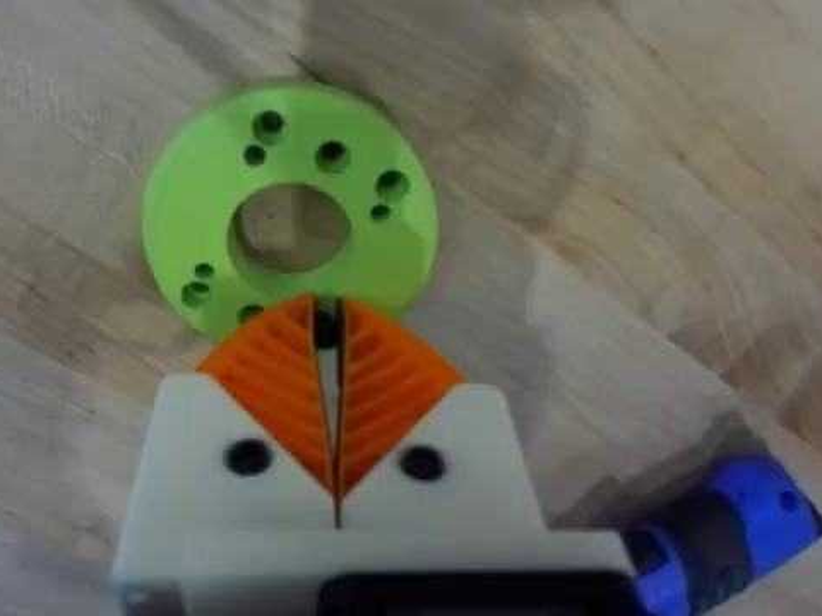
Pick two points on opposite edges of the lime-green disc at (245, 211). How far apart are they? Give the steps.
Actual size ≈ 8.5 cm
Endpoints: (142, 225), (431, 186)
Apparent size = √((431 − 142)² + (225 − 186)²) = 292 px
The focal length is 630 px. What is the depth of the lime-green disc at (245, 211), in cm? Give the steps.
Distance from the camera = focal length × actual size / apparent size = 630 × 8.5 / 292 = 18.3 cm
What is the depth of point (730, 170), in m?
0.202
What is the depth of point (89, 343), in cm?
22.5
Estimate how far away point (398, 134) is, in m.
0.175
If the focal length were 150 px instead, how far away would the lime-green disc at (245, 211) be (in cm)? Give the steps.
Distance from the camera = focal length × actual size / apparent size = 150 × 8.5 / 292 = 4.4 cm
